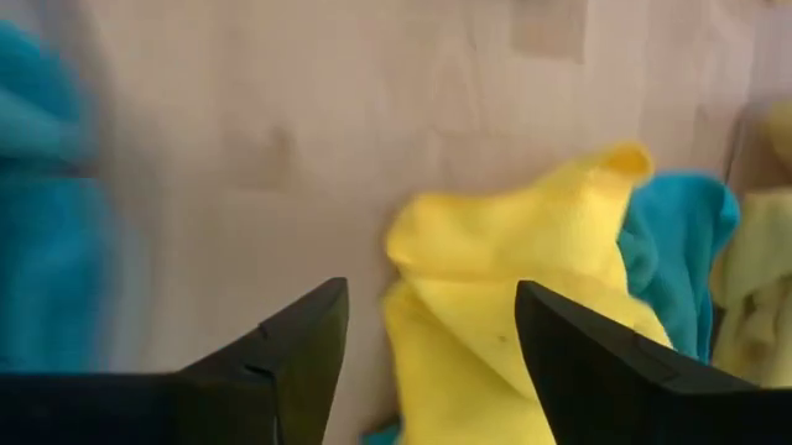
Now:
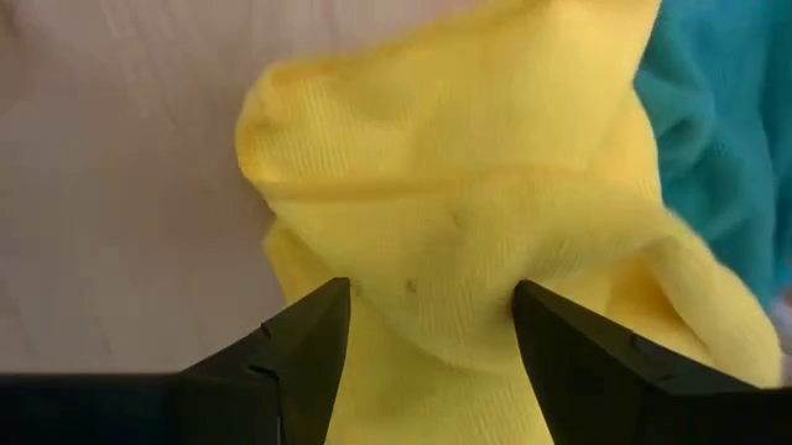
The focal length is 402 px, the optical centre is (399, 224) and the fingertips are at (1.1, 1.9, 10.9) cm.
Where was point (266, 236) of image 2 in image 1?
[389, 296]
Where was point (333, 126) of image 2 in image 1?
[449, 236]
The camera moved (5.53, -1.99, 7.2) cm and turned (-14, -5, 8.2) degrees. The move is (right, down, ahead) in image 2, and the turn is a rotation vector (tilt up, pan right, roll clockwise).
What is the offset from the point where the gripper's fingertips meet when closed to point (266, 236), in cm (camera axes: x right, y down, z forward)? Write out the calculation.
Same point in image 1: (389, 296)
Lens distortion: small
Corrected for the turn = (389, 296) rotated by (14, 5, -8.2) degrees = (427, 195)
Shift in x = 427 - 266 = 161 px
Pixels from centre = 427 - 399 = 28 px
Depth = (focal length * move right - pixels from centre * move ahead) / shift = (402 * 5.53 - 28 * 7.2) / 161 = (2223.06 - 201.6) / 161 = 2021.46 / 161 = 12.6 cm
Right of the camera = (x - centre x) * depth / focal length = (266 - 399) * 12.6 / 402 = -4.2 cm
Down from the camera = (y - centre y) * depth / focal length = (236 - 224) * 12.6 / 402 = 0.4 cm
From the fingertips = (right, down, depth) - fingertips = (-4.2, 0.4, 12.6) - (1.1, 1.9, 10.9) = (-5.3, -1.5, 1.7) cm
Between the fingers? no
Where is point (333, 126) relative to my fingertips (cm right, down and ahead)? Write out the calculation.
Same point in image 1: (449, 236)
Lens distortion: small
Corrected for the turn = (449, 236) rotated by (14, 5, -8.2) degrees = (481, 126)
Shift in x = 481 - 333 = 148 px
Pixels from centre = 481 - 399 = 82 px
Depth = (focal length * move right - pixels from centre * move ahead) / shift = (402 * 5.53 - 82 * 7.2) / 148 = (2223.06 - 590.4) / 148 = 1632.66 / 148 = 11.0 cm
Right of the camera = (x - centre x) * depth / focal length = (333 - 399) * 11.0 / 402 = -1.8 cm
Down from the camera = (y - centre y) * depth / focal length = (126 - 224) * 11.0 / 402 = -2.7 cm
From the fingertips = (right, down, depth) - fingertips = (-1.8, -2.7, 11.0) - (1.1, 1.9, 10.9) = (-2.9, -4.6, 0.1) cm
Between the fingers? no
